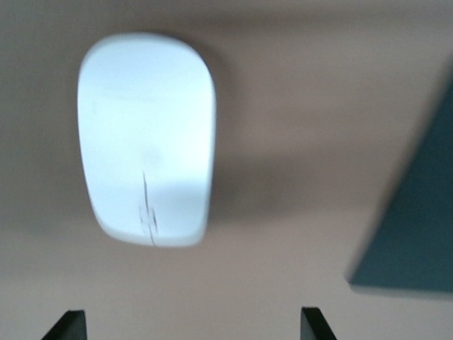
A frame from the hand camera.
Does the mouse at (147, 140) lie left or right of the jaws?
left
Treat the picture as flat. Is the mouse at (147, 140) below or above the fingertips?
above
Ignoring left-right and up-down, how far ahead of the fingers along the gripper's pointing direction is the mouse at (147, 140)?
around 1.3 cm
